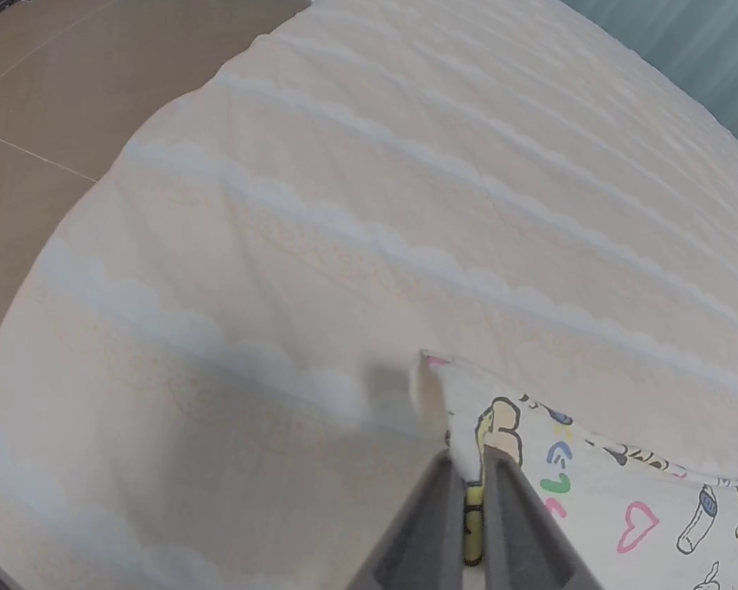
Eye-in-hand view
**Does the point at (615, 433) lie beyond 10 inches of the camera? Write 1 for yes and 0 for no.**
0

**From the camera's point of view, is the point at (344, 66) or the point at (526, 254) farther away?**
The point at (344, 66).

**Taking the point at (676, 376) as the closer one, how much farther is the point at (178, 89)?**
Approx. 24.0 inches.

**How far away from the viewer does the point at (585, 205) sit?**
Approx. 9.3 inches.

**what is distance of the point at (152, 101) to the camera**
Approx. 29.6 inches.

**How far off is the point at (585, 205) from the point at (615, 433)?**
Approx. 6.7 inches.

